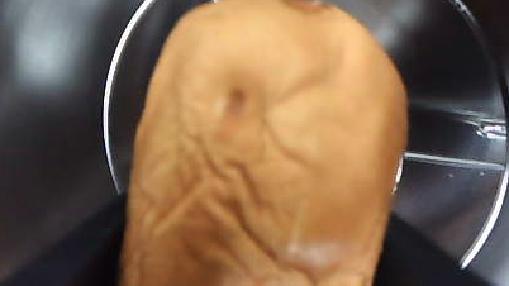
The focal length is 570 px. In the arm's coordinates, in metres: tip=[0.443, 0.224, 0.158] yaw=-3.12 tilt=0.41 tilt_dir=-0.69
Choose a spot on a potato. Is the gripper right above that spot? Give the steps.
Potato: pixel (261, 189)
Where the gripper would land: (243, 211)
Offset right in the picture ≈ 0.014 m
Offset up in the picture ≈ 0.019 m
Picture right, in the arm's axes = (cos(yaw), sin(yaw)) = (cos(-3.12), sin(-3.12)) = (-1.000, -0.022)
Picture up, in the arm's axes = (-sin(yaw), cos(yaw)) = (0.022, -1.000)
Move = offset right · picture right + offset up · picture up = 0.014 · (-1.000, -0.022) + 0.019 · (0.022, -1.000) = (-0.014, -0.019) m
Target = tip + move = (0.443, 0.224) + (-0.014, -0.019) = (0.429, 0.205) m
Length of the move = √((-0.014)² + (-0.019)²) = 0.024 m
Lined up (within 0.02 m)? 0.024 ≥ 0.02, so no
